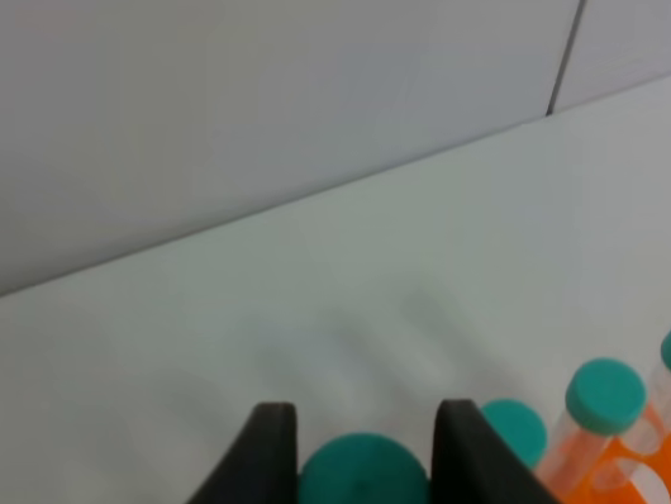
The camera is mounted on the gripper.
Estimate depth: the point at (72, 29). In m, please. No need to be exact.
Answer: approximately 0.32 m
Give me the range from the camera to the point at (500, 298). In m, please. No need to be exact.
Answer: approximately 0.40 m
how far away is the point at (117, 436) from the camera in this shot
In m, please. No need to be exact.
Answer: approximately 0.34 m
